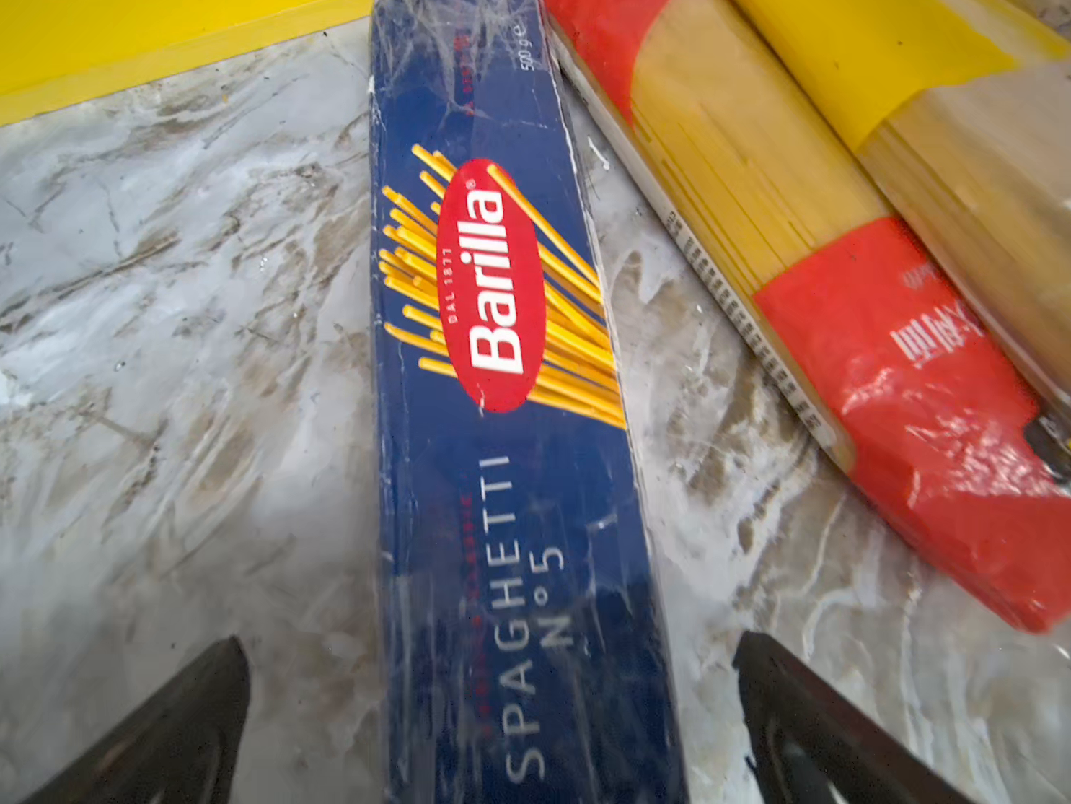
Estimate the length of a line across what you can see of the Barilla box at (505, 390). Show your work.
Physical size ≈ 6.8 cm
Opposite edges: (377, 394), (619, 388)
Size in pixels = √((619 - 377)² + (394 - 388)²) = 242 px
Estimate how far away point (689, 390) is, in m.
0.166
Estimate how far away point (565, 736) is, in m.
0.111
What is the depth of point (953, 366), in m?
0.131
